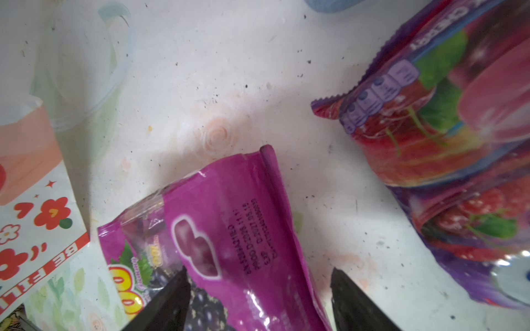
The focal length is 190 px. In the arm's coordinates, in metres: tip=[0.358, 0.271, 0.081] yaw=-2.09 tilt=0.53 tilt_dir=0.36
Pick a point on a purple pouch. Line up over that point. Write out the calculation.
Purple pouch: pixel (227, 216)
Where the gripper would land: (257, 281)
Offset right in the image ≈ -0.017 m
Offset up in the image ≈ 0.030 m
Image right, in the arm's axes = (cos(yaw), sin(yaw)) = (cos(-2.09), sin(-2.09)) = (-0.496, -0.868)
Image up, in the arm's axes = (-sin(yaw), cos(yaw)) = (0.868, -0.496)
Move = offset right × image right + offset up × image up = -0.017 × (-0.496, -0.868) + 0.030 × (0.868, -0.496) = (0.034, 0.000) m
Goal = tip + move = (0.358, 0.271) + (0.034, 0.000) = (0.392, 0.271) m
Length of the move = √(0.034² + 0.000²) = 0.034 m
Lined up before the move (within 0.02 m)? 0.034 ≥ 0.02, so no
